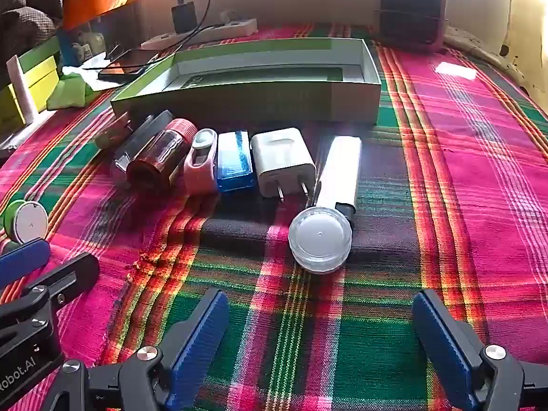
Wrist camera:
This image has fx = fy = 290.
Of the pink holder located at (x=200, y=163) and the open green box located at (x=244, y=100), the more distant from the viewpoint is the open green box.
Between the black heater located at (x=412, y=12) and the white tube located at (x=338, y=172), the greater distance from the camera belongs to the black heater.
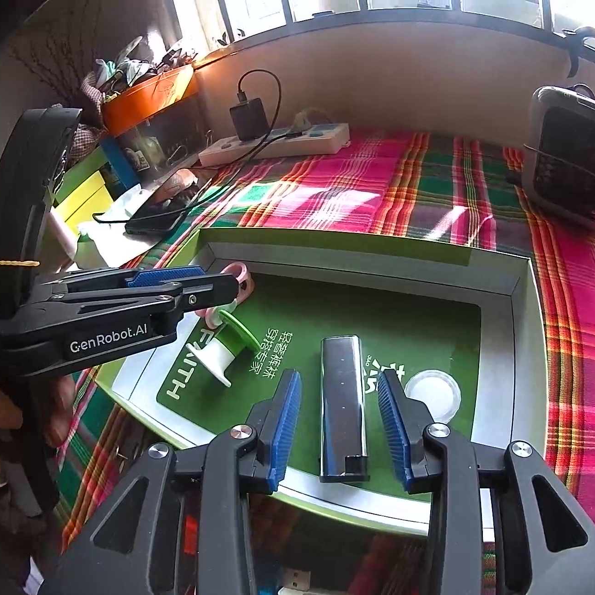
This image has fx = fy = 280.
Between the white round cap located at (x=432, y=394) and the green-and-white spool located at (x=223, y=354), the greater distance from the camera belongs to the green-and-white spool.
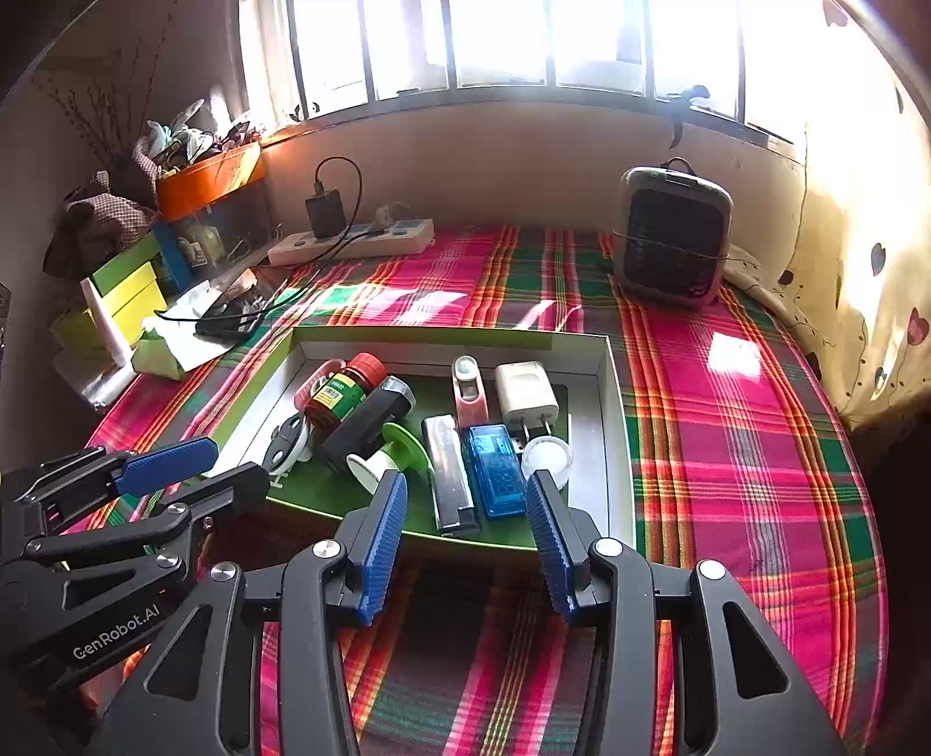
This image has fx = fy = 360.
Between the small grey heater located at (x=672, y=236) and the white charger located at (x=524, y=393), the greater distance from the camera belongs to the small grey heater.
